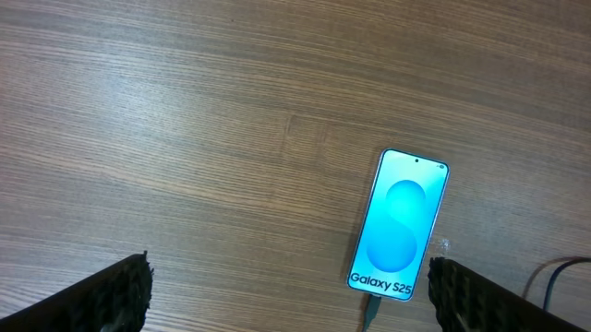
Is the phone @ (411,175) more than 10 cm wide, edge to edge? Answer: no
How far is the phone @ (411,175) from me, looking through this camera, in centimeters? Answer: 29.6 cm or so.
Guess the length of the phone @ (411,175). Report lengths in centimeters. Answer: Around 14.5 cm long.
